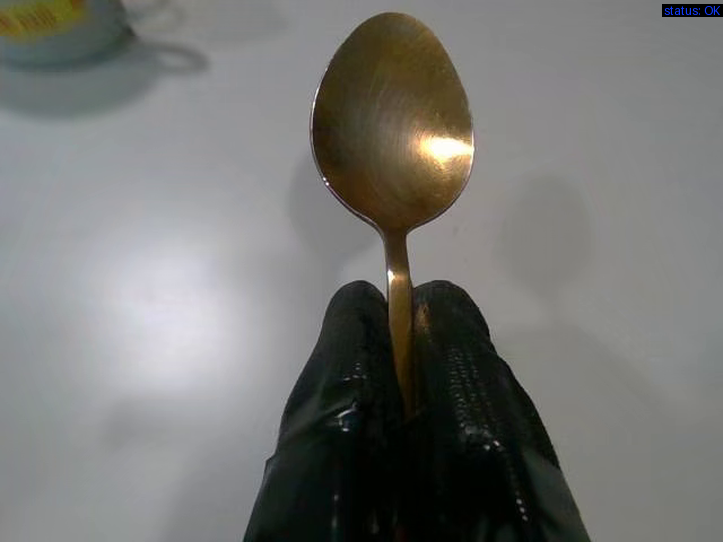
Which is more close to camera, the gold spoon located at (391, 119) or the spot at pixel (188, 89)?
gold spoon located at (391, 119)
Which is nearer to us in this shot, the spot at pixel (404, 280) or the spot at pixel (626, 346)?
spot at pixel (404, 280)
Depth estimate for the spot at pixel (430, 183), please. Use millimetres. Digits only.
121
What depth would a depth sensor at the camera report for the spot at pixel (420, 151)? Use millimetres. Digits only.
121
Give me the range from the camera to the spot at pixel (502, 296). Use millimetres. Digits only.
187
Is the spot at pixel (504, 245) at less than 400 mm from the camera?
yes
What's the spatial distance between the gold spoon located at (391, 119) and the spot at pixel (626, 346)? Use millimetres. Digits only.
133
